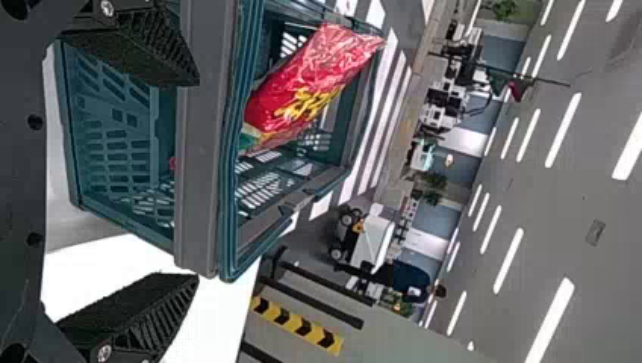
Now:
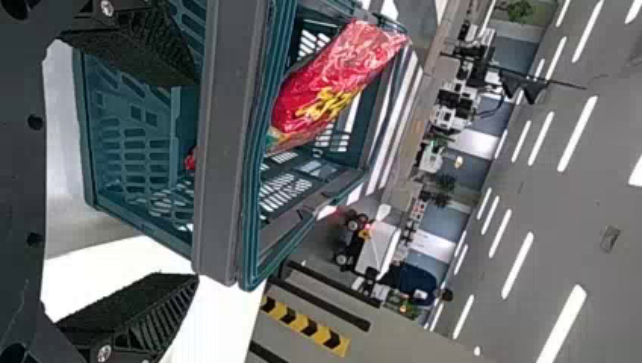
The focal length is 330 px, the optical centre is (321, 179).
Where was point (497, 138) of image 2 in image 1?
[486, 136]
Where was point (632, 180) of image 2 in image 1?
[615, 174]
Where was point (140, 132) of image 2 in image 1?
[121, 133]
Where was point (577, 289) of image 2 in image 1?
[565, 282]
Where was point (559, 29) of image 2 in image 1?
[544, 28]
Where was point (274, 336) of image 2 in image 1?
[268, 337]
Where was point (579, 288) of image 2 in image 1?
[567, 281]
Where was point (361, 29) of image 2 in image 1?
[333, 32]
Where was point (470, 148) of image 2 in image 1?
[460, 147]
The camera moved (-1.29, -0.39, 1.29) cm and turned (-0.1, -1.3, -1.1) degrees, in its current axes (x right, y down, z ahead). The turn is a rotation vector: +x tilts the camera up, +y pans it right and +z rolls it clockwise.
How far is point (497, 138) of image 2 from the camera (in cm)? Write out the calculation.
Same point in image 1: (486, 136)
Lens distortion: small
Without the rotation = (486, 136) rotated by (0.1, 1.3, 1.1) degrees = (496, 138)
Parallax in x = 496 - 497 = -1 px, too small to triangulate
Estimated depth: about 1306.4 cm
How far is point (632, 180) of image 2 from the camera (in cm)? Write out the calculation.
Same point in image 1: (615, 174)
Lens distortion: small
Without the rotation = (615, 174) rotated by (0.1, 1.3, 1.1) degrees = (629, 179)
Parallax in x = 629 - 632 = -3 px, too small to triangulate
Estimated depth: about 321.9 cm
